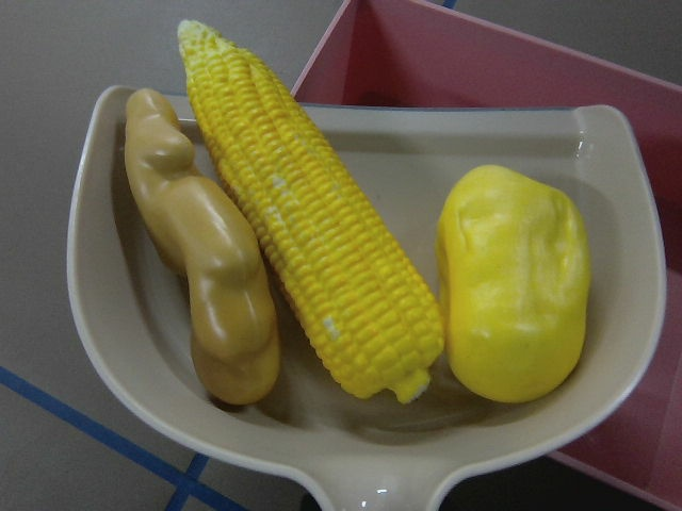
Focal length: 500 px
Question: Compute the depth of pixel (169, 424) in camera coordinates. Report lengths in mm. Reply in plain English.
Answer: Approximately 145 millimeters.

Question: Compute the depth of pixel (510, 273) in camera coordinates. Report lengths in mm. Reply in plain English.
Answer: Approximately 167 millimeters.

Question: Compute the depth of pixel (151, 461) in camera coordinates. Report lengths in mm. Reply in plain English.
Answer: Approximately 345 millimeters.

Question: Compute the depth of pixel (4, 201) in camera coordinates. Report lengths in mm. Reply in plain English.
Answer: Approximately 408 millimeters.

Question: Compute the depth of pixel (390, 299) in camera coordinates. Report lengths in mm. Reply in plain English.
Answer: Approximately 163 millimeters.

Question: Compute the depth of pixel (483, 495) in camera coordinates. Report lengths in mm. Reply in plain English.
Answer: Approximately 332 millimeters.

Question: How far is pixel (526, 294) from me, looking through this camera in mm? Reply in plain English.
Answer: Roughly 165 millimeters.

